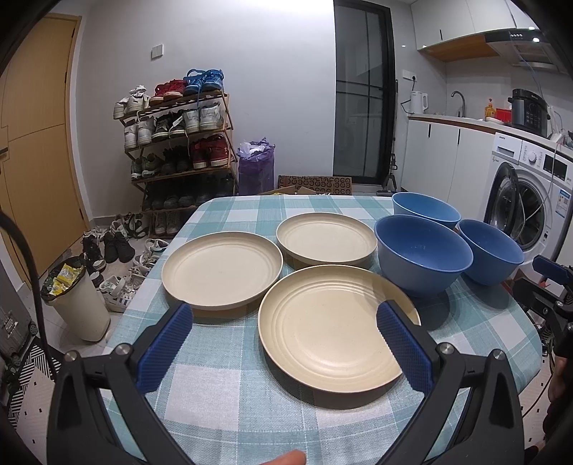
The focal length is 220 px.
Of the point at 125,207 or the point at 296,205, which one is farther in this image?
the point at 125,207

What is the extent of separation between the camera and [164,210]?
1186mm

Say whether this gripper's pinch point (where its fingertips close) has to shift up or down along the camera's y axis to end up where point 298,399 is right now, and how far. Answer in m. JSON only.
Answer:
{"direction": "down", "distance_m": 0.124}

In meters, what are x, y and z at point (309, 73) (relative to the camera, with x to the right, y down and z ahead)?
(0.152, -1.010, 1.074)

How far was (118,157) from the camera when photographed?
49.83 inches

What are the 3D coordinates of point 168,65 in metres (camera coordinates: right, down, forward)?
(-0.781, -1.151, 0.967)

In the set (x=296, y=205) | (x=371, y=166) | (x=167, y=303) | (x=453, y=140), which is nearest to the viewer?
(x=167, y=303)

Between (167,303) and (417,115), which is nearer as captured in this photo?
(167,303)

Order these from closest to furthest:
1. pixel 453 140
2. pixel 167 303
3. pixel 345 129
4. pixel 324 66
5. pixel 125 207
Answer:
pixel 167 303 < pixel 324 66 < pixel 453 140 < pixel 125 207 < pixel 345 129

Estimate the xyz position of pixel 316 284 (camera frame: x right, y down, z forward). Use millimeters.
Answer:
(44, 68, 309)

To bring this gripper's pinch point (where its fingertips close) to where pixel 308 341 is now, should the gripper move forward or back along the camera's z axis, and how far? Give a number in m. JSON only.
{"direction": "forward", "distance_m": 0.100}

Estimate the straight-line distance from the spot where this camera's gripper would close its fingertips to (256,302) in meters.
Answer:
0.177

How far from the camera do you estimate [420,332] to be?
0.075 meters

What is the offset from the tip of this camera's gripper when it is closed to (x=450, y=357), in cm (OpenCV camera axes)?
(6.2, 1.0, -7.5)

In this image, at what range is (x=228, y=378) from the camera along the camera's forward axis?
191mm

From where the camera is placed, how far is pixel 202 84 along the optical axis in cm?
86.4

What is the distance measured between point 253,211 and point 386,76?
208.9cm

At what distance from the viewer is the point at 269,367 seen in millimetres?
206

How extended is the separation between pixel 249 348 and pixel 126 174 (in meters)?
1.750

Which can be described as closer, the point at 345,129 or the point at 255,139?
the point at 255,139

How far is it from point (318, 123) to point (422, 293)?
4.183 ft

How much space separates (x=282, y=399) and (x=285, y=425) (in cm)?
3.0

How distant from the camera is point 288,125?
4.080 feet

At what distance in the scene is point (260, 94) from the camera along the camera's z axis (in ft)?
3.724

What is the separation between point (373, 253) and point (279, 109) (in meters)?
1.159

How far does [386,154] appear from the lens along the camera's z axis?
1.938 m

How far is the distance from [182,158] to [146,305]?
1072 millimetres
